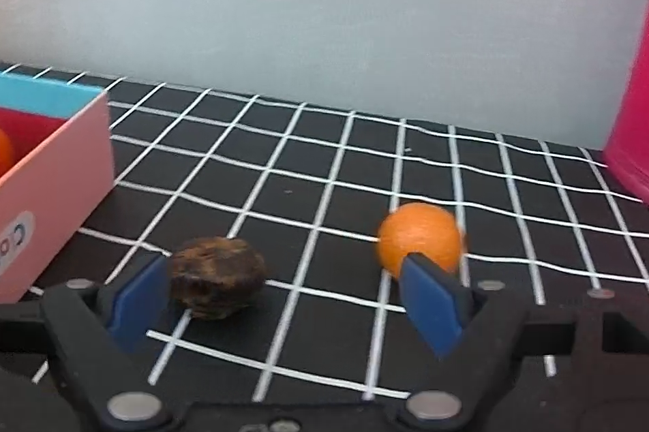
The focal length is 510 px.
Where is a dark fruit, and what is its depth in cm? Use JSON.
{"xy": [216, 274], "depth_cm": 18.6}
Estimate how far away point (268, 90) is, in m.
0.45
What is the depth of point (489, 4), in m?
0.38
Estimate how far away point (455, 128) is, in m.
0.39
